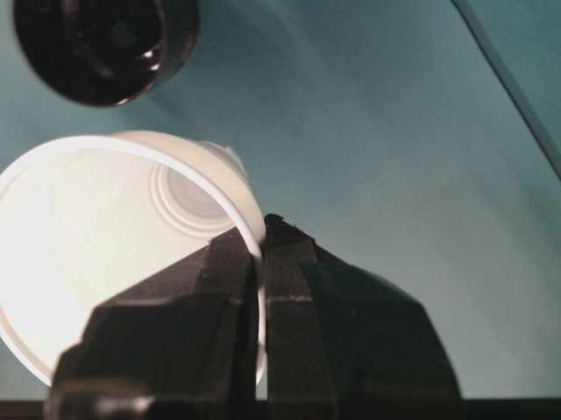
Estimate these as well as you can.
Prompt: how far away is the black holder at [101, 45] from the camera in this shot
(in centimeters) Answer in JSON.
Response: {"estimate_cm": 29.8}

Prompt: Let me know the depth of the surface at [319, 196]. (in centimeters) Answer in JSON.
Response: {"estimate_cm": 33.5}

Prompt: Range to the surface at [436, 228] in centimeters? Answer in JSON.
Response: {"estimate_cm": 33.5}

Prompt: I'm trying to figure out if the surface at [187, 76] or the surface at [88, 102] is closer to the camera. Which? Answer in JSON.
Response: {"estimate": "surface at [88, 102]"}

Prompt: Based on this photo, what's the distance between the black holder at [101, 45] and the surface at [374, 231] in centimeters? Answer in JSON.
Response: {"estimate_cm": 19.1}

